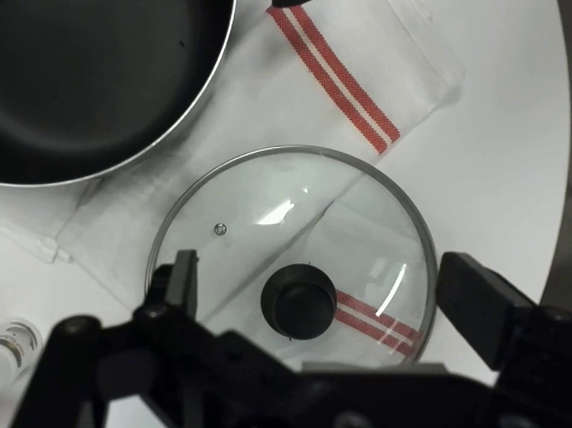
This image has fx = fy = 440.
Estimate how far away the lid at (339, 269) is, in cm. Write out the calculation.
Real size ≈ 24.0 cm
Edge pixels: (181, 197), (433, 312)
Size in the image = √((433 − 181)² + (312 − 197)²) = 277 px
Depth = focal length × real size ÷ size in the image = 440 × 24.0 ÷ 277 = 38.1 cm
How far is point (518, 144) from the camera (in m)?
0.383
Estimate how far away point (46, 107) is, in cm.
36.5
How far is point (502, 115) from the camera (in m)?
0.380
